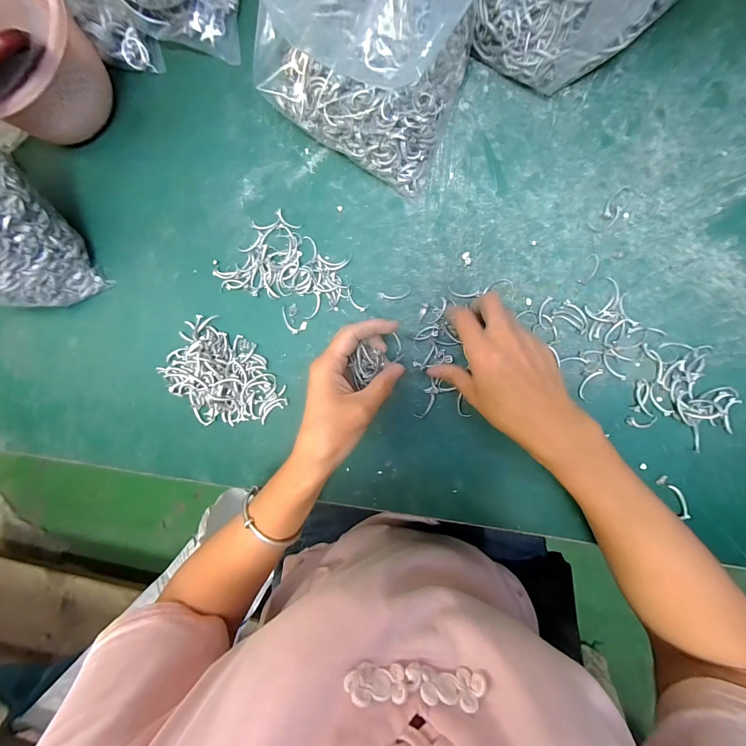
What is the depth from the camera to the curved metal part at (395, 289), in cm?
34.1
